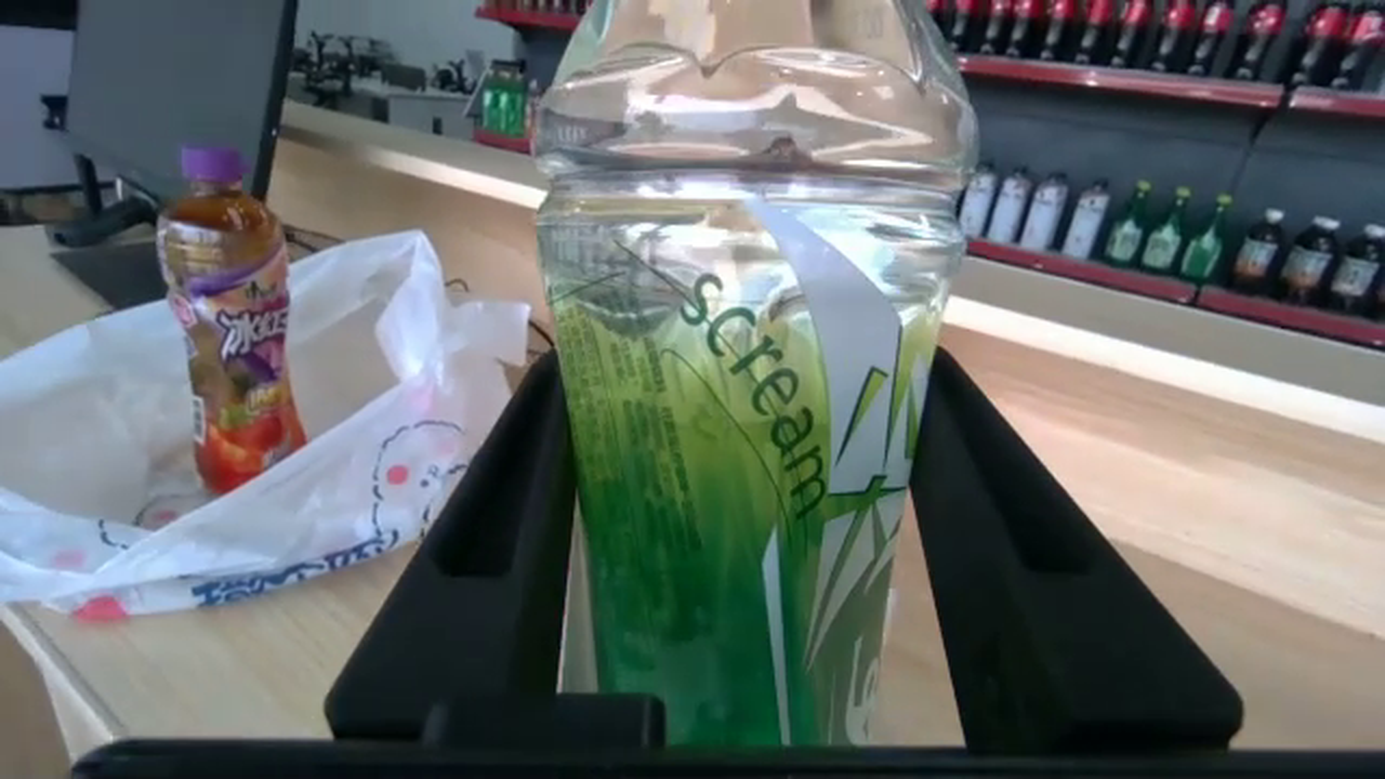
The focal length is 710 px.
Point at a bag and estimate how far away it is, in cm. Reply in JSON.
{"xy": [122, 544], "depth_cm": 37.8}
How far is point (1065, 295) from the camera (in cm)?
51.0
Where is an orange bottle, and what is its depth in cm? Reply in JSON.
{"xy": [223, 252], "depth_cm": 40.2}
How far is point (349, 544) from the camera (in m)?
0.405
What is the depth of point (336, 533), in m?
0.402
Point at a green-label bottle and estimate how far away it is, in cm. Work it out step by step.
Position in the image: (1128, 228)
Opposite edges: (1117, 262), (1144, 180)
Span in the image = √((1144 - 1117)² + (262 - 180)²) = 86 px
Physical span ≈ 20.1 cm
Distance = focal length · physical span / span in the image = 710 · 20.1 / 86 = 165.9 cm
